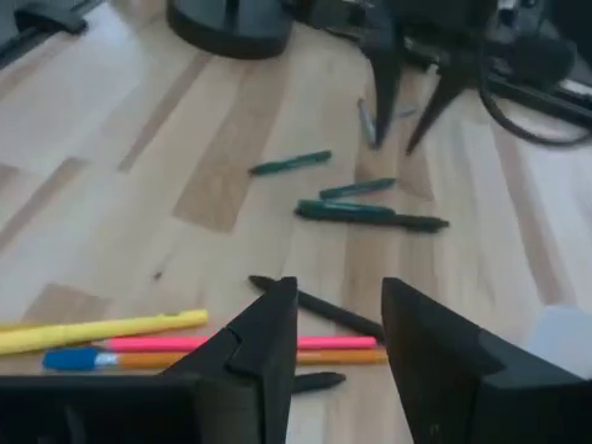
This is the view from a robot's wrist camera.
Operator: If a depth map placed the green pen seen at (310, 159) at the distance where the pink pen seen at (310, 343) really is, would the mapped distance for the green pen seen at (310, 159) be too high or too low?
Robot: Too low
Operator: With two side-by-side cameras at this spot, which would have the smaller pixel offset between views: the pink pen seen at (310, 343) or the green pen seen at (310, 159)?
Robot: The green pen
